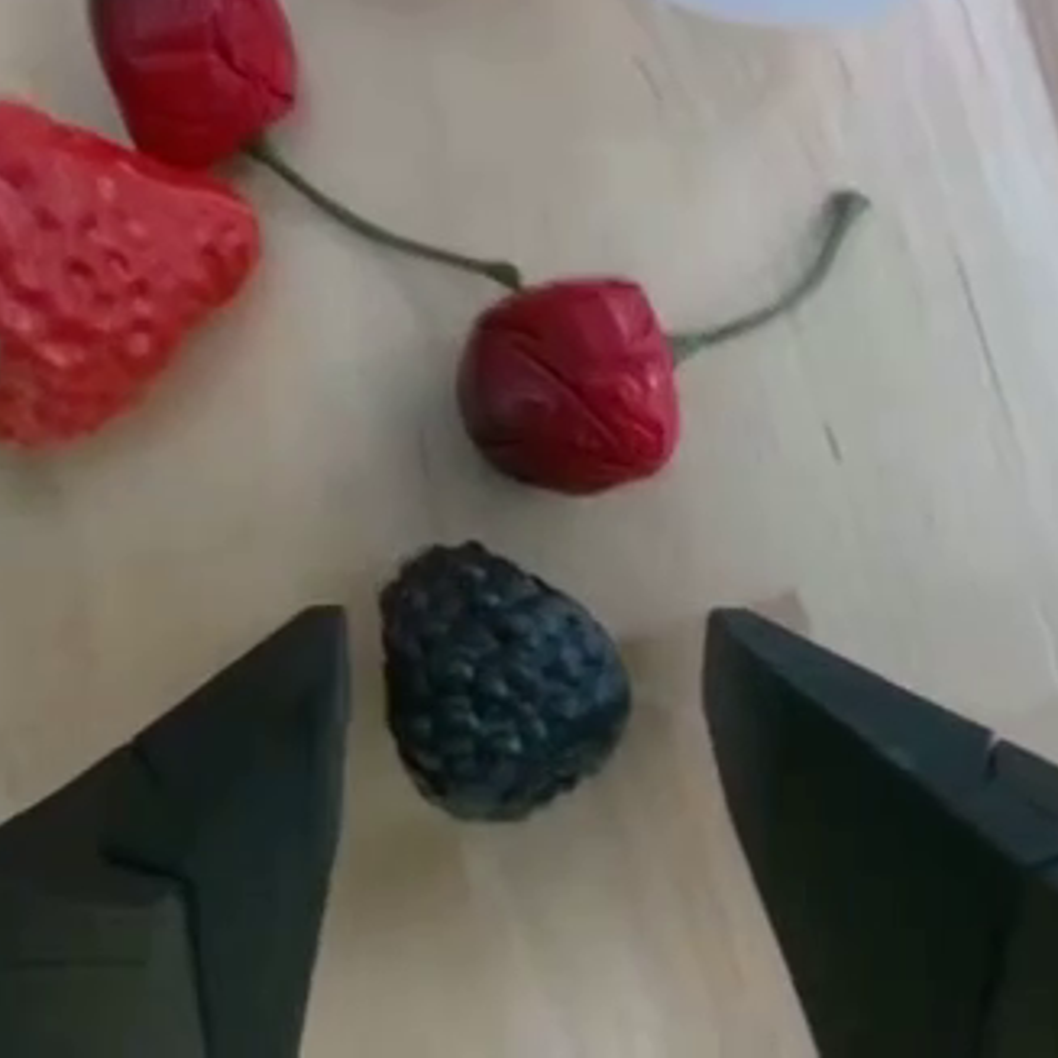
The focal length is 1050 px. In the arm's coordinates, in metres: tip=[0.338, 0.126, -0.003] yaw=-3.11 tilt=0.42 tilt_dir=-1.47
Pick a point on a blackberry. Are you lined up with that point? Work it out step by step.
Blackberry: at (506, 668)
Spot straight below the gripper: (554, 657)
Error right in the picture ≈ -0.006 m
Error up in the picture ≈ 0.000 m
Picture right, in the arm's axes = (cos(yaw), sin(yaw)) = (cos(-3.11), sin(-3.11)) = (-1.000, -0.032)
Picture up, in the arm's axes = (-sin(yaw), cos(yaw)) = (0.032, -1.000)
Move = error right × picture right + error up × picture up = -0.006 × (-1.000, -0.032) + 0.000 × (0.032, -1.000) = (0.006, 0.000) m
New position = tip + move = (0.338, 0.126) + (0.006, 0.000) = (0.344, 0.126) m
Distance to move = √(0.006² + 0.000²) = 0.006 m
Lined up (within 0.02 m)? 0.006 < 0.02, so yes
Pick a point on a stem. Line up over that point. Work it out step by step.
Stem: at (842, 205)
Spot straight below the gripper: (554, 657)
Error right in the picture ≈ 0.033 m
Error up in the picture ≈ 0.051 m
Picture right, in the arm's axes = (cos(yaw), sin(yaw)) = (cos(-3.11), sin(-3.11)) = (-1.000, -0.032)
Picture up, in the arm's axes = (-sin(yaw), cos(yaw)) = (0.032, -1.000)
Move = error right × picture right + error up × picture up = 0.033 × (-1.000, -0.032) + 0.051 × (0.032, -1.000) = (-0.031, -0.052) m
New position = tip + move = (0.338, 0.126) + (-0.031, -0.052) = (0.307, 0.074) m
Distance to move = √((-0.031)² + (-0.052)²) = 0.061 m
Lined up before the move (within 0.02 m)? 0.061 ≥ 0.02, so no
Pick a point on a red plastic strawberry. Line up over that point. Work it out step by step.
Red plastic strawberry: at (40, 250)
Spot straight below the gripper: (554, 657)
Error right in the picture ≈ -0.046 m
Error up in the picture ≈ 0.037 m
Picture right, in the arm's axes = (cos(yaw), sin(yaw)) = (cos(-3.11), sin(-3.11)) = (-1.000, -0.032)
Picture up, in the arm's axes = (-sin(yaw), cos(yaw)) = (0.032, -1.000)
Move = error right × picture right + error up × picture up = -0.046 × (-1.000, -0.032) + 0.037 × (0.032, -1.000) = (0.047, -0.036) m
New position = tip + move = (0.338, 0.126) + (0.047, -0.036) = (0.385, 0.090) m
Distance to move = √(0.047² + (-0.036)²) = 0.059 m
Lined up before the move (within 0.02 m)? 0.059 ≥ 0.02, so no
